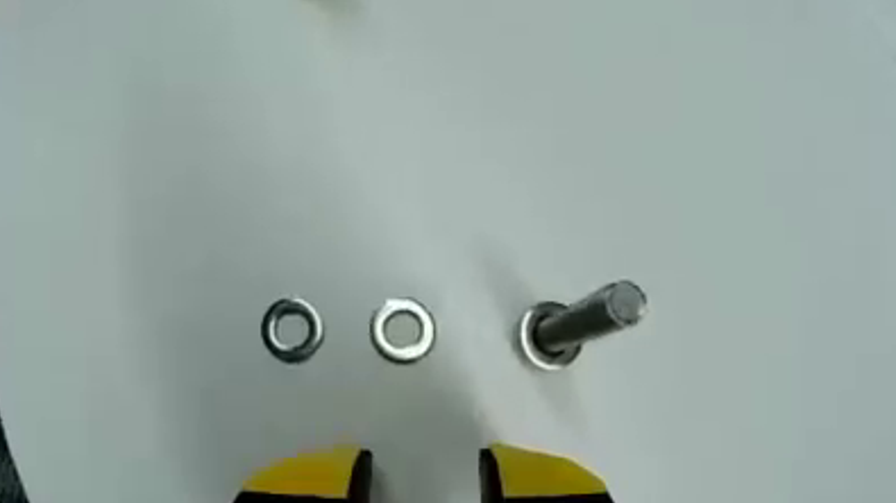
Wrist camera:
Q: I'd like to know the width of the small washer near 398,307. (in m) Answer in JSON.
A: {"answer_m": 0.019}
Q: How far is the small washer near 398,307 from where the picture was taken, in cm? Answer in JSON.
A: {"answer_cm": 14.3}
